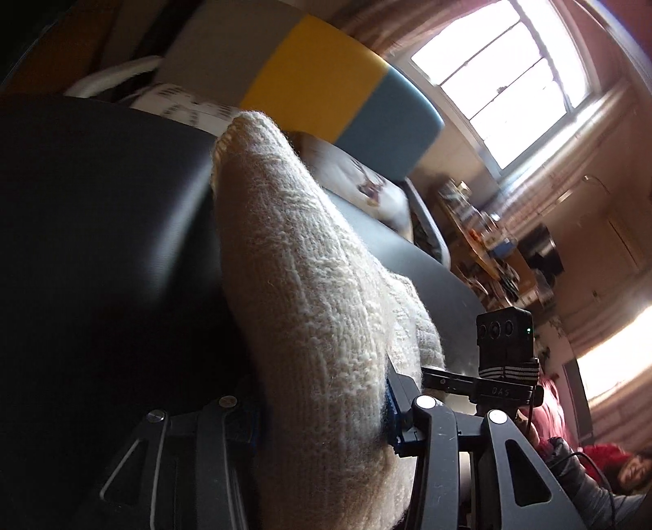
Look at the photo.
If you stretched a string from pixel <310, 374> straight to pixel <273, 422>, how long would it be?
Estimated: 2.5 centimeters.
What is the depth value of pixel <168, 108>?
46.5 centimeters, roughly.
Locate a cream knitted sweater with one point. Not visible? Then just say "NOT_FOUND".
<310, 310>
